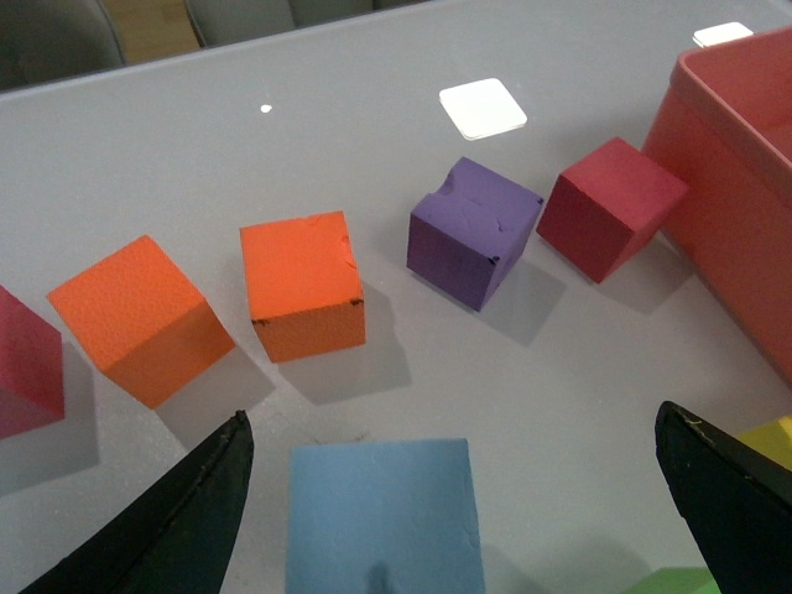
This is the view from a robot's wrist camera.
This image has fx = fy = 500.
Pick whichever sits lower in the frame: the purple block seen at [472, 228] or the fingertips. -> the fingertips
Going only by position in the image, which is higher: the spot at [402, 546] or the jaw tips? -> the jaw tips
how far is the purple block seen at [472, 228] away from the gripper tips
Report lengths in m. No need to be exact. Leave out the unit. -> 0.20
